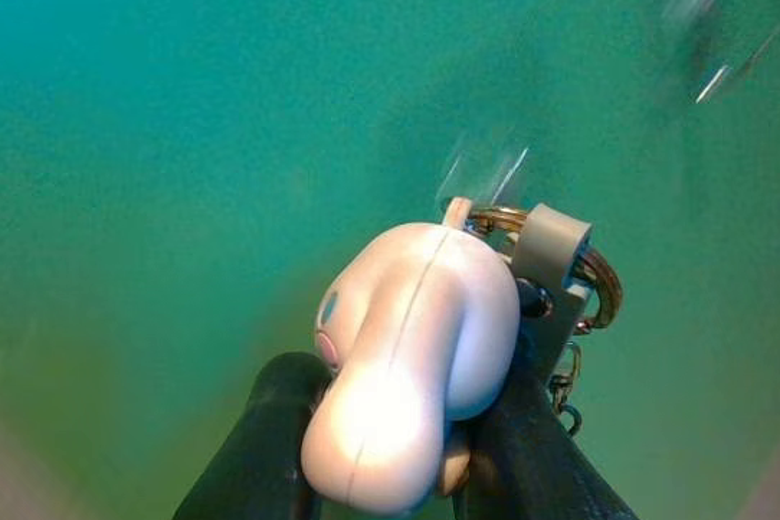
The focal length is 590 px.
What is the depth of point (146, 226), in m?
0.10
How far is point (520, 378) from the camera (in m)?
0.08
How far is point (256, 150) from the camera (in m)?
0.11
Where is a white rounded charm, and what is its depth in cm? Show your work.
Location: (419, 319)
Opposite edges: (357, 507), (450, 228)
Size in the image = √((450 - 357)² + (507 - 228)²) = 294 px
Physical size ≈ 3.8 cm
Distance = focal length × physical size / size in the image = 590 × 3.8 / 294 = 7.6 cm
